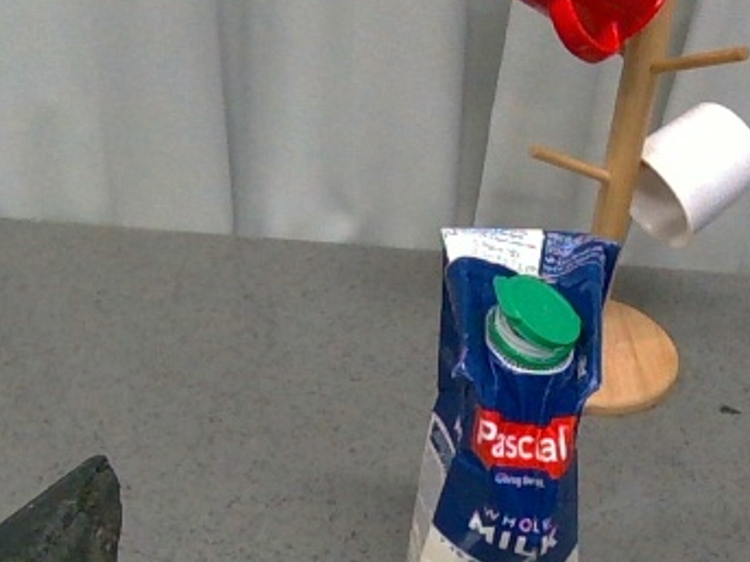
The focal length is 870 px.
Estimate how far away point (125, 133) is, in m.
0.69
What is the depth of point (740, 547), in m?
0.47
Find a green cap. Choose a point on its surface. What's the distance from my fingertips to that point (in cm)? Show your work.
Where the fingertips would meet: at (472, 515), depth ≈ 10.2 cm
Green cap: at (535, 327), depth ≈ 28.6 cm
Forward = object depth - fingertip depth = 28.6 - 10.2 = 18.4 cm
Right of the fingertips ≈ 3.7 cm
Down from the fingertips ≈ -2.3 cm
Total distance = √(forward² + right² + down²) = √(18.4² + 3.7² + (-2.3)²) = 18.9 cm
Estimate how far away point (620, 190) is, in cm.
52.6
